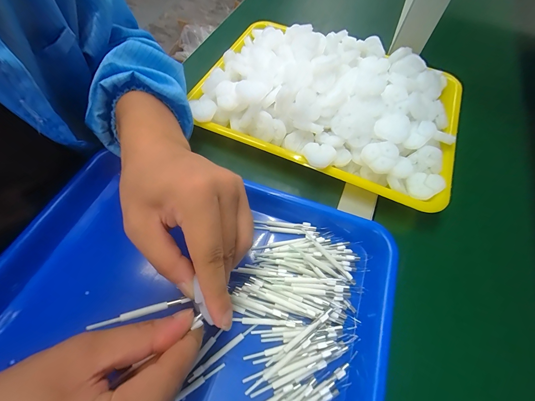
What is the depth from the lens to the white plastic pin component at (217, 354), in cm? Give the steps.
Edge pixels: (187, 381), (253, 326)
True span parallel to the image plane ~ 7.2 cm
Apparent span = sqrt((253 - 187)**2 + (381 - 326)**2) = 86 px
Focal length ~ 250 px
Distance = focal length * true span / apparent span = 250 * 7.2 / 86 = 20.9 cm
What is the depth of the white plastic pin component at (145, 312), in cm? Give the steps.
Edge pixels: (85, 328), (189, 298)
True span parallel to the image plane ~ 7.4 cm
Apparent span = sqrt((189 - 85)**2 + (328 - 298)**2) = 108 px
Distance = focal length * true span / apparent span = 250 * 7.4 / 108 = 17.1 cm
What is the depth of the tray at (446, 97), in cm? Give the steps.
Edge pixels: (190, 90), (452, 186)
True span parallel to the image plane ~ 36.5 cm
Apparent span = sqrt((452 - 190)**2 + (186 - 90)**2) = 279 px
Distance = focal length * true span / apparent span = 250 * 36.5 / 279 = 32.7 cm
